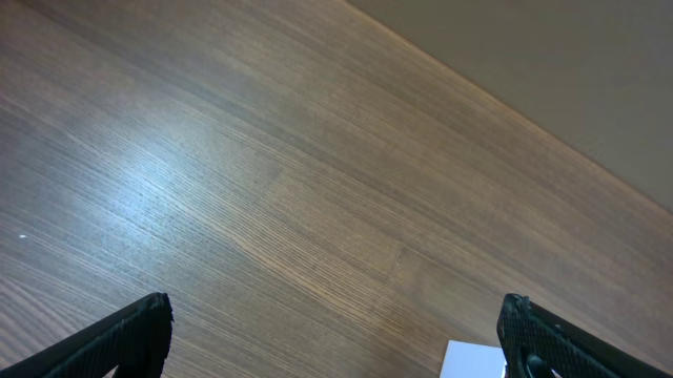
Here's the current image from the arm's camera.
Prompt: distance from camera to the point at (208,166), in centimetres? Return JSON.
Response: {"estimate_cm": 37.2}

Prompt: I'm wondering how far the point at (154,195) is from the point at (319,206). (Unit: centimetres) Return JSON.
Response: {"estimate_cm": 17.2}

Prompt: need distance the point at (176,299) to the point at (573,352)
(Unit: centimetres) Return JSON.
Response: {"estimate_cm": 33.0}

Prompt: Distance of the point at (573,352) from the lens, in centimetres? Return JSON.
Response: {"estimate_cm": 6.6}

Prompt: How far off is the point at (319,206) from whoever took this picture, in centimetres? Return JSON.
Response: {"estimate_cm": 38.8}

Prompt: Tell me the distance between the point at (596,54) and the point at (525,170). (Unit: centimetres) Return JSON.
Response: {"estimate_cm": 16.2}

Prompt: Say the depth of the point at (154,195). (Unit: centimetres) Return JSON.
Response: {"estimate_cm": 34.7}

